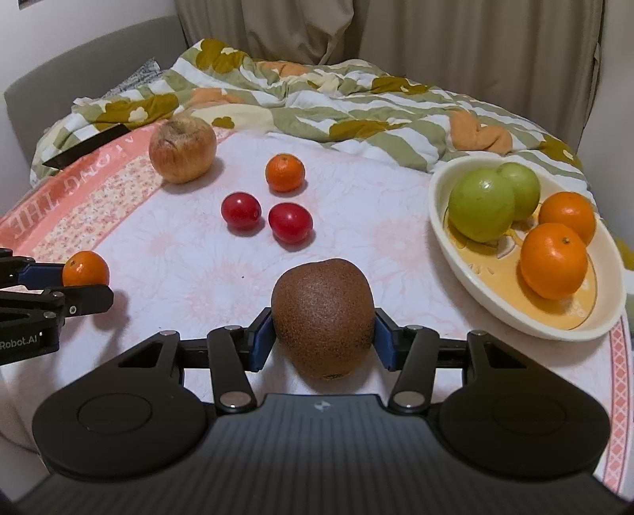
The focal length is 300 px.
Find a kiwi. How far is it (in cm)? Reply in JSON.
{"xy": [322, 304], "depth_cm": 11.9}
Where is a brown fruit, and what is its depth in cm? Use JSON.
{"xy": [181, 151], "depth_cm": 24.7}
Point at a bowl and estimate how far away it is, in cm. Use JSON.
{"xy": [520, 321], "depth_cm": 13.6}
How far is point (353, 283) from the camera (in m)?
0.128
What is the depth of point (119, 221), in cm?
24.9
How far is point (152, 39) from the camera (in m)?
1.110
